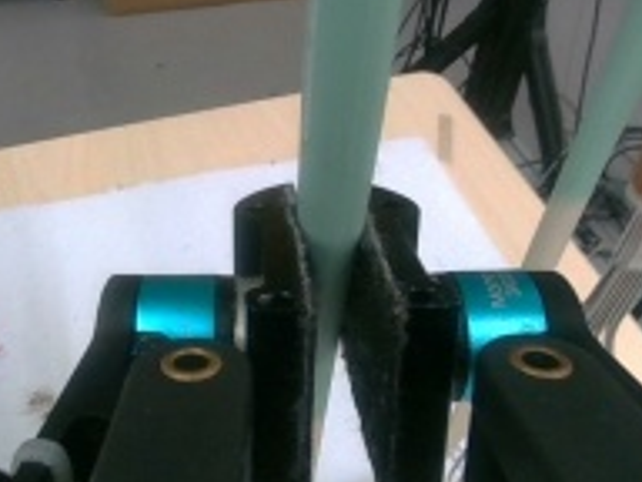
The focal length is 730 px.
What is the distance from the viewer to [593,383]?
0.226 ft

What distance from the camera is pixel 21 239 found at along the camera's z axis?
0.525 meters

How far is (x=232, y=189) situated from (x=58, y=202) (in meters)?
0.137

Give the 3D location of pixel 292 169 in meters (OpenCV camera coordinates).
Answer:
(-0.024, -0.059, 0.597)

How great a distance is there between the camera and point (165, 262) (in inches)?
20.52

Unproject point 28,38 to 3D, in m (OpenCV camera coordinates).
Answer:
(-0.740, -0.513, 1.758)

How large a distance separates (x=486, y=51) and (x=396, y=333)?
1466 millimetres

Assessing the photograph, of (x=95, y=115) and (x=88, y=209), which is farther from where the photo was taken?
(x=95, y=115)

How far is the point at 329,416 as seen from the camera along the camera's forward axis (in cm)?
45.2

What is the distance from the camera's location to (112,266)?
0.516 m

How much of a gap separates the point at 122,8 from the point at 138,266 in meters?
1.529

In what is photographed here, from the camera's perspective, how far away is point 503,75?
57.89 inches

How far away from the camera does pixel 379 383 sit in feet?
0.280

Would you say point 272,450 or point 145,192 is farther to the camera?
point 145,192

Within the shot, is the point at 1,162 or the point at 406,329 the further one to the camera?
the point at 1,162

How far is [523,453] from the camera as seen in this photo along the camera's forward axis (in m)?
0.064

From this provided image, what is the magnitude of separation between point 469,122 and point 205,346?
2.085 feet

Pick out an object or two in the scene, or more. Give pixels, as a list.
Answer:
- mint-green handle (356, 38)
